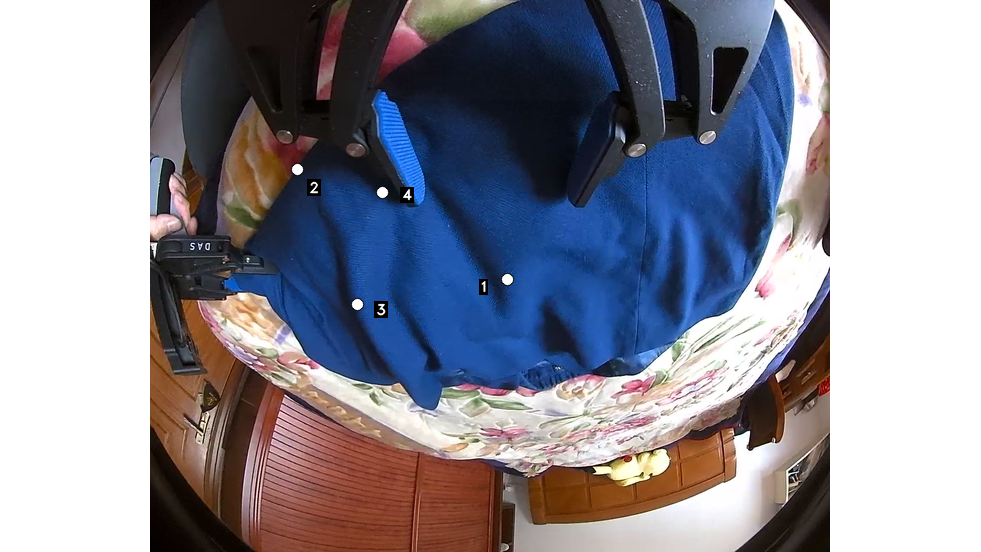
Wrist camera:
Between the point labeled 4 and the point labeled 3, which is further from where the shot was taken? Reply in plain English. Depth comparison of the point labeled 3 and the point labeled 4: the farther is the point labeled 3.
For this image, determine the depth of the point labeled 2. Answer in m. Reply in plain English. Along the camera's viewing axis, the point labeled 2 is 0.105 metres out.
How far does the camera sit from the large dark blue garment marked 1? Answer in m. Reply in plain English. By my estimate, the large dark blue garment marked 1 is 0.158 metres from the camera.
